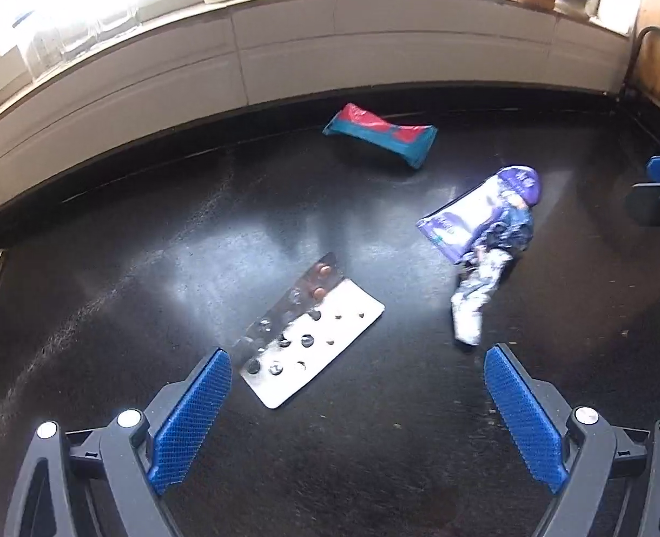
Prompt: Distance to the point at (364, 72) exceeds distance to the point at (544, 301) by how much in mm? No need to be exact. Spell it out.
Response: one hundred twenty-five millimetres

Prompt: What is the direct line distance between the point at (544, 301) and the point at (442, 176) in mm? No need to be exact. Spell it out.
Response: one hundred sixty-nine millimetres

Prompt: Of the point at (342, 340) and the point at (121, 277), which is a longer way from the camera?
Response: the point at (121, 277)

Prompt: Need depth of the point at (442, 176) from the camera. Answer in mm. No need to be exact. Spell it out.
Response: three hundred twenty-seven millimetres

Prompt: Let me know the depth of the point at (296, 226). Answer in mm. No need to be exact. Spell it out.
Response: three hundred one millimetres

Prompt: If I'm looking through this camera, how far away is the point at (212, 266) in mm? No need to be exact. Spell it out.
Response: two hundred eighty-one millimetres

